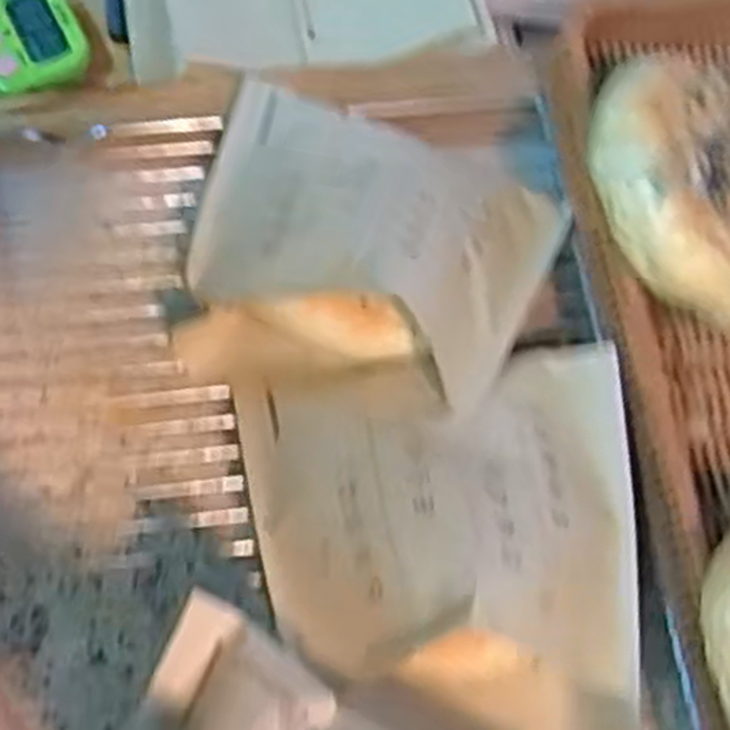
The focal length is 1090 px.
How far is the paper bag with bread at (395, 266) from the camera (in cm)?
46.5
